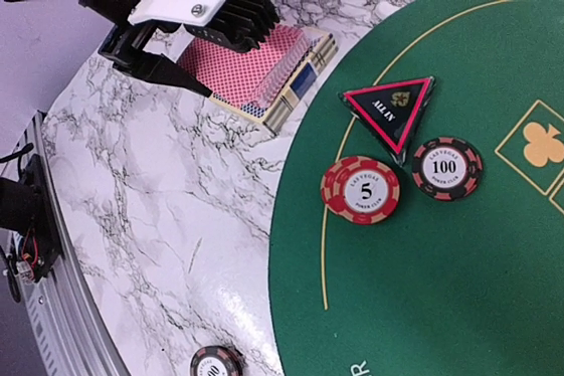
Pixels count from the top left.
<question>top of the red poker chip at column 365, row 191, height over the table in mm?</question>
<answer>Its top is 16 mm up.</answer>
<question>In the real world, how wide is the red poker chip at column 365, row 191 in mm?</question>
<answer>Approximately 40 mm.</answer>
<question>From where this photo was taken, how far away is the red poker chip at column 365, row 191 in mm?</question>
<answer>I'd estimate 203 mm.</answer>
